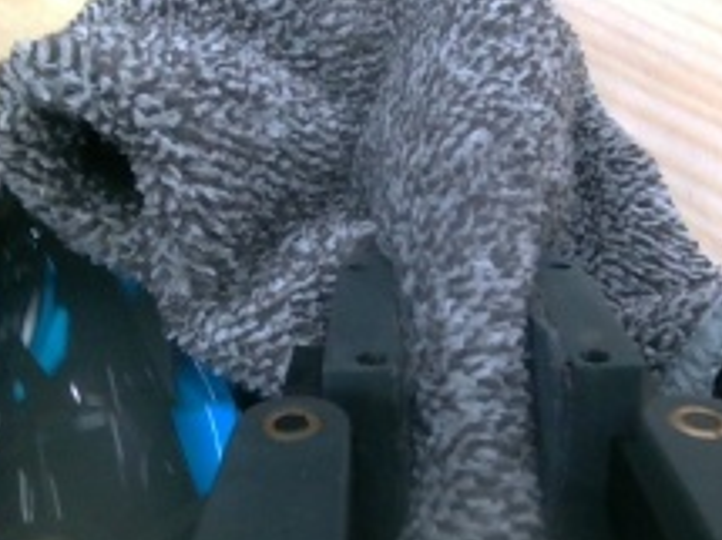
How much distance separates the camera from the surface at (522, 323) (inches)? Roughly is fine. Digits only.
3
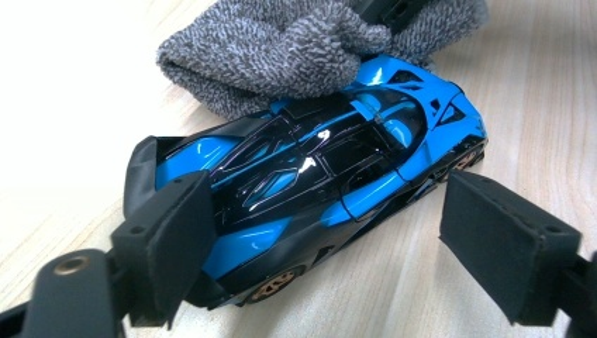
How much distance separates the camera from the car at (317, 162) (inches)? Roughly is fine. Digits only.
4
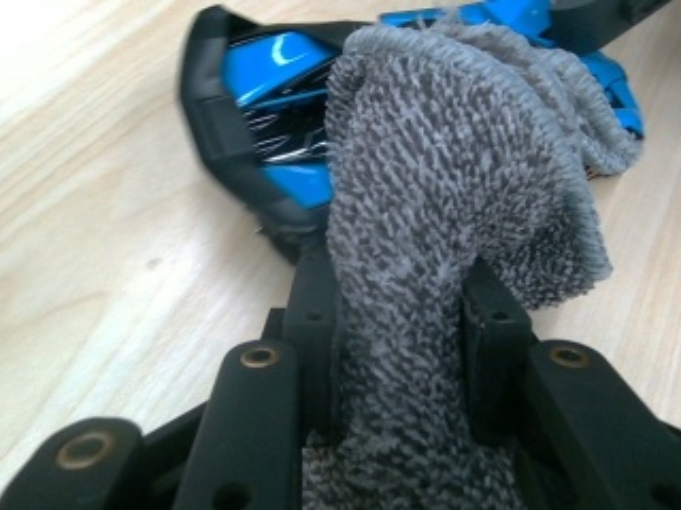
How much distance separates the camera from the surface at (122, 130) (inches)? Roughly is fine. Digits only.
5
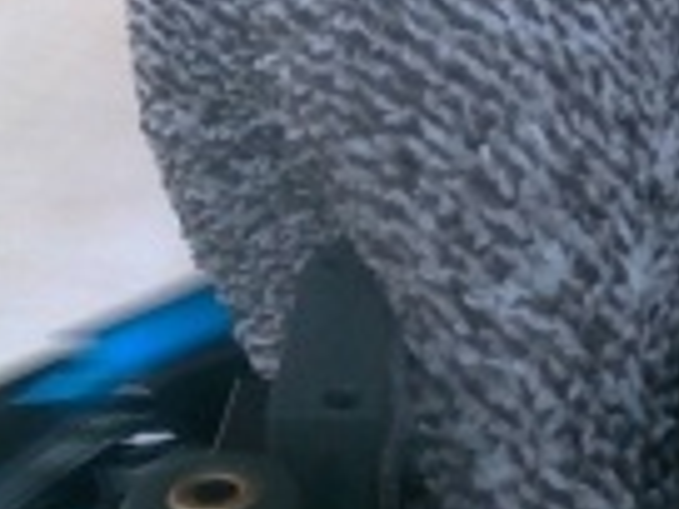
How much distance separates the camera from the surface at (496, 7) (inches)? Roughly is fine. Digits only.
3
